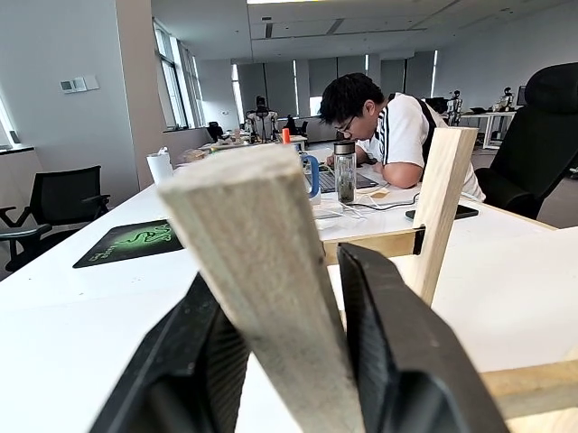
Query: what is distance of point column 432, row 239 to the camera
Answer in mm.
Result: 211 millimeters from the camera.
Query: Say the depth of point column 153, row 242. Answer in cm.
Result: Approximately 67.9 centimeters.
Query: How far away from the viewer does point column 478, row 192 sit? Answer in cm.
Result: Looks like 75.7 centimeters.
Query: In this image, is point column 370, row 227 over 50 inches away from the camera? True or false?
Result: false
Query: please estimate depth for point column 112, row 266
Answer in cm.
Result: About 57.9 centimeters from the camera.
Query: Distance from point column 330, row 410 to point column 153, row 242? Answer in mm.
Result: Somewhere around 700 millimeters.
